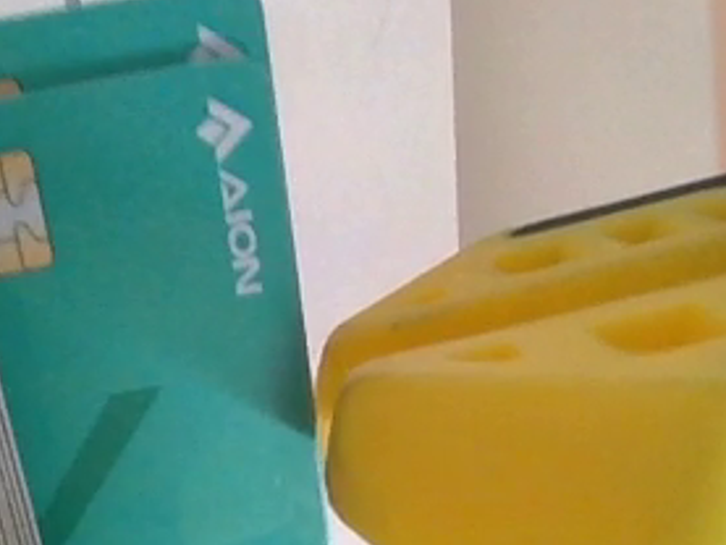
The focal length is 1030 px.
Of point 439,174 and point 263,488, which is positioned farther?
point 439,174

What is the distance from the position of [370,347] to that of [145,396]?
0.102 ft

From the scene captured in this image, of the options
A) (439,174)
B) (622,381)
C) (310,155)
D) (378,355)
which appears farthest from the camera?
(439,174)

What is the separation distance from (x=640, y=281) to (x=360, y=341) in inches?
1.21

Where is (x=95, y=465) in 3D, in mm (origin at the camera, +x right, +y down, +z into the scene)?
(-22, 16, 82)

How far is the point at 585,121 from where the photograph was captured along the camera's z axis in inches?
21.98

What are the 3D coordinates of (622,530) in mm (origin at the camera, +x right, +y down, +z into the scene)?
(19, 19, 80)

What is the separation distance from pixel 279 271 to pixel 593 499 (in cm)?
3.2

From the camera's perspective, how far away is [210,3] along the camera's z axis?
0.085 meters

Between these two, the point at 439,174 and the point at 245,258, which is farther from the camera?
the point at 439,174

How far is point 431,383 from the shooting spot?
0.089 metres

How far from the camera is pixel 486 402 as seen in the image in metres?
0.086

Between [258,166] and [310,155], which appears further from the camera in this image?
[310,155]

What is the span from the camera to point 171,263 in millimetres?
88

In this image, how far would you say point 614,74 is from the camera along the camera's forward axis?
0.550 metres

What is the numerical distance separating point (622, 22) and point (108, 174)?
0.493m

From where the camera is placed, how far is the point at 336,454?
95 mm

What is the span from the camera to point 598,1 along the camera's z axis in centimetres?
54.5

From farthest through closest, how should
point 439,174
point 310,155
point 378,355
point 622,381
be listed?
1. point 439,174
2. point 310,155
3. point 378,355
4. point 622,381

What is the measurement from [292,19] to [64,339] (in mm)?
291

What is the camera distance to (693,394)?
0.077 metres

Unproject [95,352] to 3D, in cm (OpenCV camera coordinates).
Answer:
(-2.2, 0.6, 8.2)

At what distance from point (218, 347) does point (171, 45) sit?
2.5 centimetres
